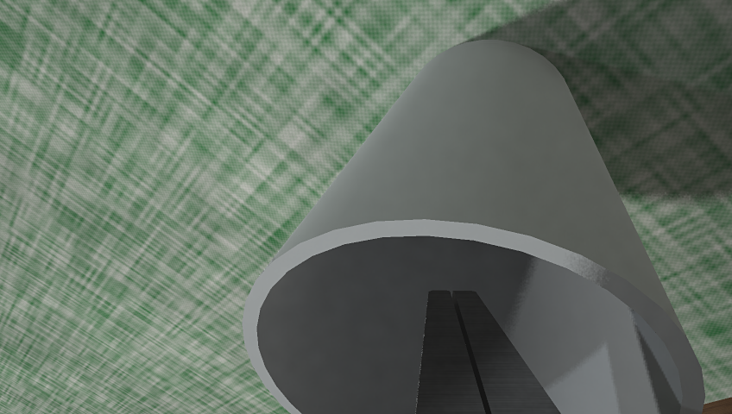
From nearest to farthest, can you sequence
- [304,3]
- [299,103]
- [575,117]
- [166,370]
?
[575,117] → [304,3] → [299,103] → [166,370]

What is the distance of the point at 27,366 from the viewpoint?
402 millimetres

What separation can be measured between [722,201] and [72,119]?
10.18 inches

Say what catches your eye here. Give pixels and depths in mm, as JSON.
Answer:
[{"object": "cup", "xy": [489, 184], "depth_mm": 76}]

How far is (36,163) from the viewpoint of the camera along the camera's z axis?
0.24 m

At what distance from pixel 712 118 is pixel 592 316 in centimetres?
8.1

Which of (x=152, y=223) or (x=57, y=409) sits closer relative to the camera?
(x=152, y=223)

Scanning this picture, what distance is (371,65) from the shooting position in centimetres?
17.0

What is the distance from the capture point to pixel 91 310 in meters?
0.32

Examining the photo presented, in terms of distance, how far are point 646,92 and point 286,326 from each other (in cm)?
12.8

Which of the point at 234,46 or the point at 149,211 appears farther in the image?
the point at 149,211

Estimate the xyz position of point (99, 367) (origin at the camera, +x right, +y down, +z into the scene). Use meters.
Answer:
(-0.198, 0.119, 0.369)

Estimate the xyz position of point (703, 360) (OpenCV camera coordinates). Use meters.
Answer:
(0.145, 0.066, 0.214)

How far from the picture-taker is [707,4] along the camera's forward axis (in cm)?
13.5

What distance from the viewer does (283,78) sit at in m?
0.18

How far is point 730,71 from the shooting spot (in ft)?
0.47

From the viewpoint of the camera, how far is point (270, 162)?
20.7 cm
